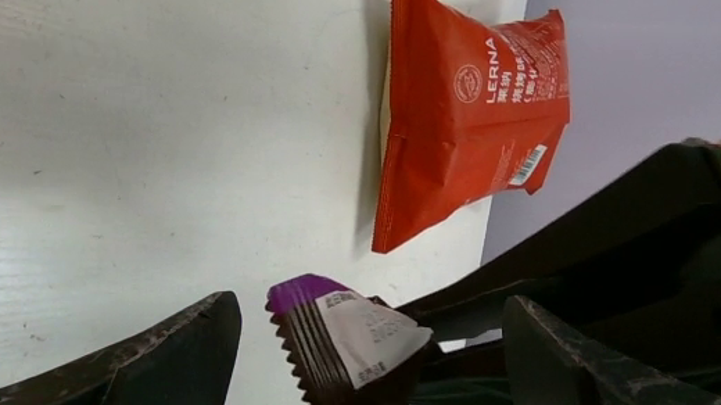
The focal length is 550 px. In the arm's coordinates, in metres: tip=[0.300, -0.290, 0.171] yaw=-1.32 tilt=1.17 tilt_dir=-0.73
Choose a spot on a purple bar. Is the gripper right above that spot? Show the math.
Purple bar: at (350, 364)
Where the gripper would land: (41, 228)
Gap right in the picture ~ -0.021 m (as if seen from straight overhead; perspective puts the point's pixel right of the landing spot)
Gap up in the picture ~ -0.005 m
Picture right, in the arm's axes = (cos(yaw), sin(yaw)) = (cos(-1.32), sin(-1.32)) = (0.248, -0.969)
Picture up, in the arm's axes = (-sin(yaw), cos(yaw)) = (0.969, 0.248)
Move = gap right * picture right + gap up * picture up = -0.021 * (0.248, -0.969) + (-0.005) * (0.969, 0.248) = (-0.010, 0.019) m
Target = tip + move = (0.300, -0.290) + (-0.010, 0.019) = (0.290, -0.271) m
Distance to move = sqrt((-0.010)**2 + 0.019**2) = 0.021 m
Lined up (within 0.02 m)? 0.021 >= 0.02, so no
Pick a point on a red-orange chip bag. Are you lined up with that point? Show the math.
Red-orange chip bag: at (461, 100)
Where the gripper would land: (41, 228)
Gap right in the picture ~ 0.256 m
Gap up in the picture ~ 0.031 m
Picture right, in the arm's axes = (cos(yaw), sin(yaw)) = (cos(-1.32), sin(-1.32)) = (0.248, -0.969)
Picture up, in the arm's axes = (-sin(yaw), cos(yaw)) = (0.969, 0.248)
Move = gap right * picture right + gap up * picture up = 0.256 * (0.248, -0.969) + 0.031 * (0.969, 0.248) = (0.094, -0.240) m
Target = tip + move = (0.300, -0.290) + (0.094, -0.240) = (0.394, -0.530) m
Distance to move = sqrt(0.094**2 + (-0.240)**2) = 0.258 m
Lined up (within 0.02 m)? 0.258 >= 0.02, so no
